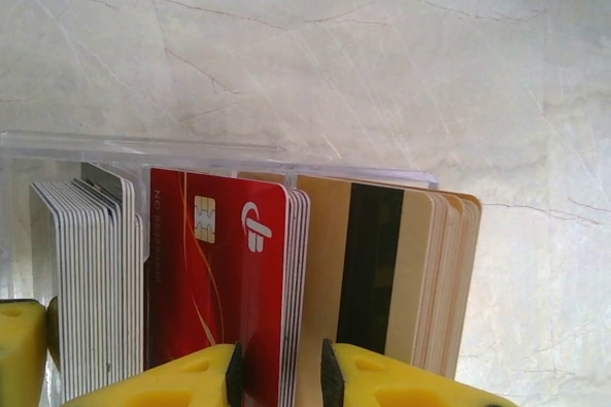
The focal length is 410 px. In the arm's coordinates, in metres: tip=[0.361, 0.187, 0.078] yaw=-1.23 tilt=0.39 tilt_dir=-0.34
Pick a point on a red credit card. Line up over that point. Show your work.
Red credit card: pixel (214, 274)
Going straight down, the gripper lands at: (282, 365)
Gap right in the picture: about -0.015 m
Gap up in the picture: about 0.019 m
Picture right, in the arm's axes = (cos(yaw), sin(yaw)) = (cos(-1.23), sin(-1.23)) = (0.334, -0.942)
Picture up, in the arm's axes = (-sin(yaw), cos(yaw)) = (0.942, 0.334)
Move = gap right * picture right + gap up * picture up = -0.015 * (0.334, -0.942) + 0.019 * (0.942, 0.334) = (0.013, 0.020) m
Goal = tip + move = (0.361, 0.187) + (0.013, 0.020) = (0.374, 0.207) m
Distance to move = sqrt(0.013^2 + 0.020^2) = 0.024 m
Lined up to begin with (within 0.02 m)? 0.024 >= 0.02, so no
